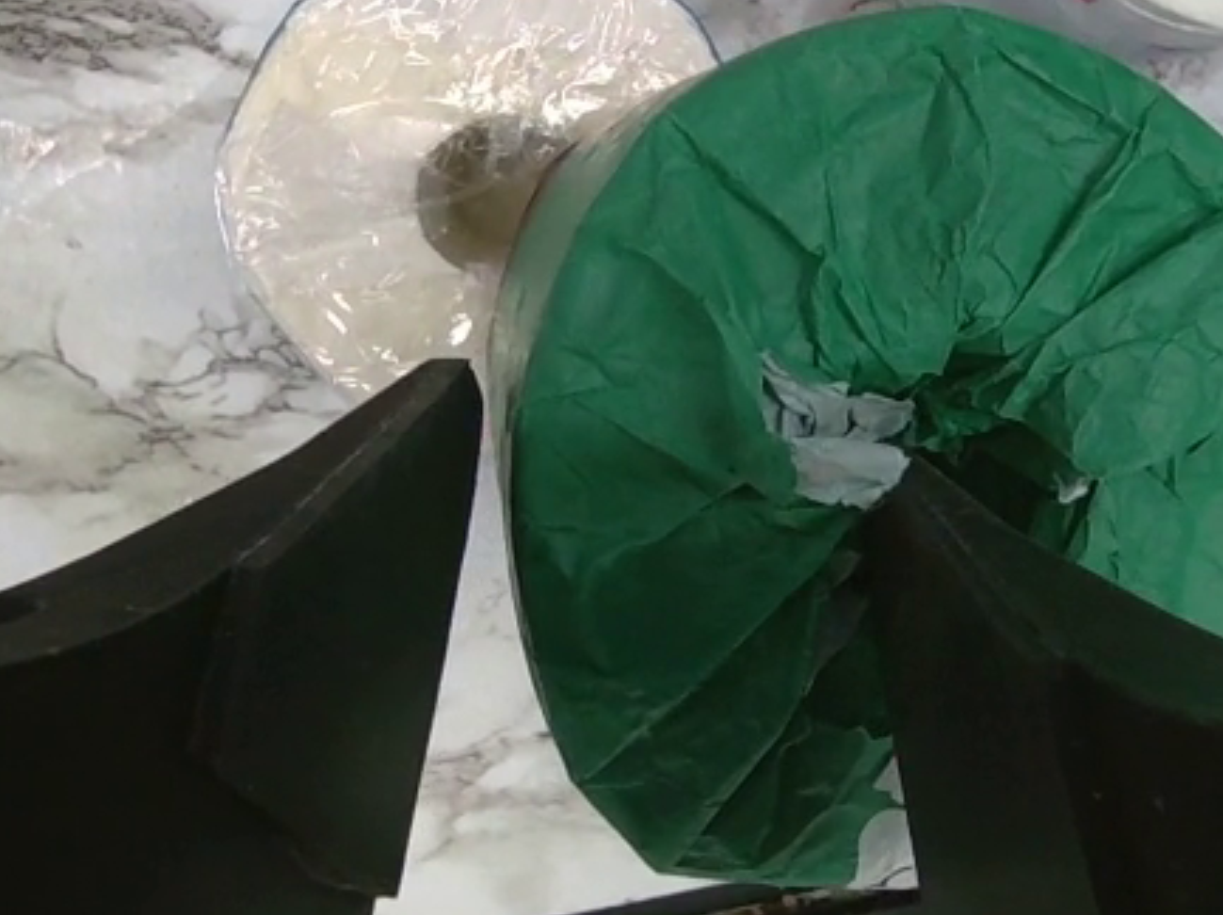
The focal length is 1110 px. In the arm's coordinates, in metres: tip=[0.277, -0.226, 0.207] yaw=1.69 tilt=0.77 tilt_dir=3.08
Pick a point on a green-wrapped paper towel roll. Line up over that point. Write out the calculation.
Green-wrapped paper towel roll: at (925, 232)
Going straight down, the gripper lands at: (649, 471)
Offset right in the image ≈ 0.028 m
Offset up in the image ≈ 0.032 m
Image right, in the arm's axes = (cos(yaw), sin(yaw)) = (cos(1.69), sin(1.69)) = (-0.119, 0.993)
Image up, in the arm's axes = (-sin(yaw), cos(yaw)) = (-0.993, -0.119)
Move = offset right * image right + offset up * image up = 0.028 * (-0.119, 0.993) + 0.032 * (-0.993, -0.119) = (-0.035, 0.024) m
New position = tip + move = (0.277, -0.226) + (-0.035, 0.024) = (0.242, -0.202) m
Distance to move = sqrt((-0.035)^2 + 0.024^2) = 0.042 m
Lined up already (within 0.02 m)? 0.042 >= 0.02, so no
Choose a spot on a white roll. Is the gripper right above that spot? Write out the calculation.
White roll: at (410, 105)
Going straight down, the gripper lands at: (649, 471)
Offset right in the image ≈ -0.037 m
Offset up in the image ≈ 0.055 m
Image right, in the arm's axes = (cos(yaw), sin(yaw)) = (cos(1.69), sin(1.69)) = (-0.119, 0.993)
Image up, in the arm's axes = (-sin(yaw), cos(yaw)) = (-0.993, -0.119)
Move = offset right * image right + offset up * image up = -0.037 * (-0.119, 0.993) + 0.055 * (-0.993, -0.119) = (-0.050, -0.043) m
New position = tip + move = (0.277, -0.226) + (-0.050, -0.043) = (0.227, -0.269) m
Distance to move = sqrt((-0.050)^2 + (-0.043)^2) = 0.066 m
Lined up (within 0.02 m)? 0.066 >= 0.02, so no
